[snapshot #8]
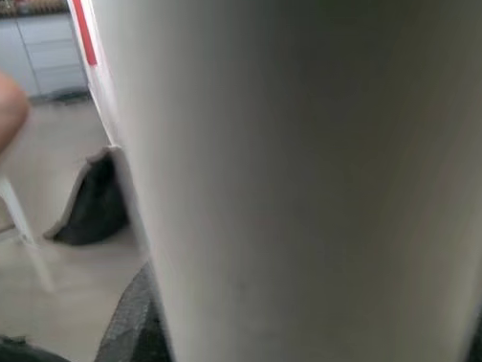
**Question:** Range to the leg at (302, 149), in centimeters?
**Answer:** 5.1 cm

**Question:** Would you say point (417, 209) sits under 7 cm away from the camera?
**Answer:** yep

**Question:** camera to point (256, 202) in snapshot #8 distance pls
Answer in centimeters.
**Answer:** 5.5 cm

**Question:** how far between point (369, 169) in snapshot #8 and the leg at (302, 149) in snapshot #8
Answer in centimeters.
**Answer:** 0.9 cm

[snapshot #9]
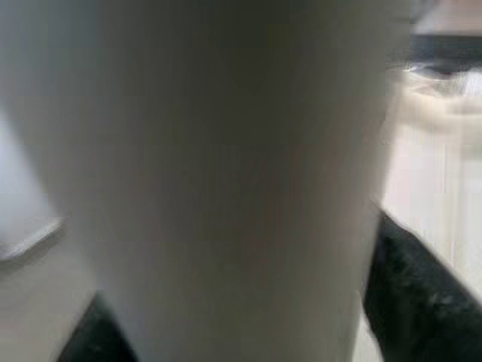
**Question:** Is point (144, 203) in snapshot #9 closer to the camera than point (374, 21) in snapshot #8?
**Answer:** nope

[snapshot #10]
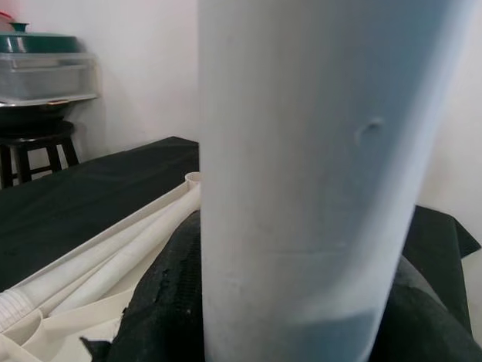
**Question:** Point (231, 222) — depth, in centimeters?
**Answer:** 6.0 cm

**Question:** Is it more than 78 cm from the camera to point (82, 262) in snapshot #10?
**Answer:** nope

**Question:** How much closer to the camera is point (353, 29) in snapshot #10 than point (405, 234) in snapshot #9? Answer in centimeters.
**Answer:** 2.4 cm

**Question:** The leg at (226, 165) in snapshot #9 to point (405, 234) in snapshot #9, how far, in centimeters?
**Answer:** 4.5 cm

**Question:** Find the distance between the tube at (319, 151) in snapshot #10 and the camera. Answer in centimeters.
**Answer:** 5.1 cm

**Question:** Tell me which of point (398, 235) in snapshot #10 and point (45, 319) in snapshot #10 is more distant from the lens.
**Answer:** point (45, 319) in snapshot #10

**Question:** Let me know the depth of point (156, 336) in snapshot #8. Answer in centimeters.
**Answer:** 6.6 cm

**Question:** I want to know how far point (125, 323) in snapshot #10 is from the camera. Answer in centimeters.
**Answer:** 6.0 cm

